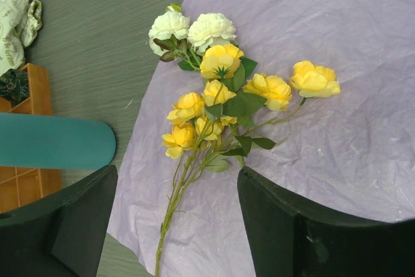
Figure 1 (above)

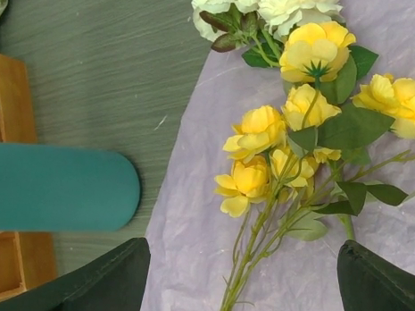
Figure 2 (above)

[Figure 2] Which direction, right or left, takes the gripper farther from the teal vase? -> Right.
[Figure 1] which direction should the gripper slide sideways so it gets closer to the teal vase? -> Left.
